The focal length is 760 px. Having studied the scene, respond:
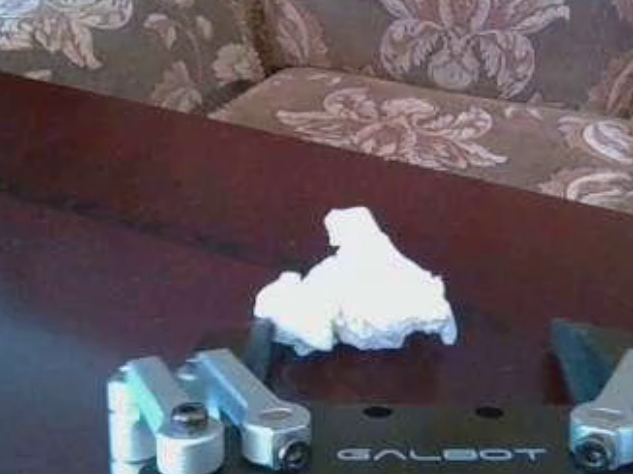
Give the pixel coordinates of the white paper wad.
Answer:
(355, 285)

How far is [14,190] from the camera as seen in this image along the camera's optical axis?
29.1cm

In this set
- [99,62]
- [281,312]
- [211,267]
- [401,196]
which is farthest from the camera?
[99,62]

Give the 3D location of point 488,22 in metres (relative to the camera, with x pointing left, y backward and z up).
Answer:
(-0.268, -1.137, 0.334)

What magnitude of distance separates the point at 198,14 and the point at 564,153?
0.585 metres

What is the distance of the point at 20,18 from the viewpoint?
951 millimetres

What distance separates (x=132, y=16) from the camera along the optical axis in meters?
1.064

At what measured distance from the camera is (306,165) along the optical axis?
0.303 metres

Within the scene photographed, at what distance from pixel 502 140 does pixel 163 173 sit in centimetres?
83.2

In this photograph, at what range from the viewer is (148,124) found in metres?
0.329

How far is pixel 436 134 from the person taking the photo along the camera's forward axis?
1079mm

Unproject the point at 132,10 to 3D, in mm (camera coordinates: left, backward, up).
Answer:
(259, -1067, 321)

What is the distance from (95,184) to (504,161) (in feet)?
2.631

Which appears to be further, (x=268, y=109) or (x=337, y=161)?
(x=268, y=109)

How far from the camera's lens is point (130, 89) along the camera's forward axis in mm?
1024

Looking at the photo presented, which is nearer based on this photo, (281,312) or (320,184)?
(281,312)

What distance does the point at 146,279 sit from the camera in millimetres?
250

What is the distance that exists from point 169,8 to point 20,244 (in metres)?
0.920
